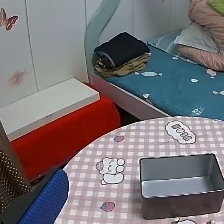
Q: Can you measure the surface at (108,64) to the surface at (113,52)? Answer in a sentence.
A: The 3D distance between the surface at (108,64) and the surface at (113,52) comes to 0.3 feet.
Q: Can you measure the surface at (104,68) to the surface at (31,9)? Answer in a sentence.
A: The 3D distance between the surface at (104,68) and the surface at (31,9) comes to 1.9 feet.
Q: Can you measure the surface at (122,42) to the surface at (73,119)? Answer in a sentence.
A: The 3D distance between the surface at (122,42) and the surface at (73,119) comes to 1.9 feet.
Q: Need depth of the surface at (31,9) from the camera. Answer in a sentence.
A: From the lens, the surface at (31,9) is about 4.3 feet away.
Q: Need the farther of the surface at (113,52) and the surface at (163,203) from the camera. Answer in a sentence.
A: Of the surface at (113,52) and the surface at (163,203), the one with the larger depth is the surface at (113,52).
Q: what is distance of the surface at (104,68) to the camera
Answer in a sentence.
A: From the lens, the surface at (104,68) is about 5.1 feet away.
Q: distance camera the surface at (108,64)
Answer in a sentence.
A: The camera's distance to the surface at (108,64) comes out to 4.9 feet.
Q: Find the distance between the surface at (122,42) and the camera. Answer in a sentence.
A: The surface at (122,42) is at a depth of 5.1 feet.
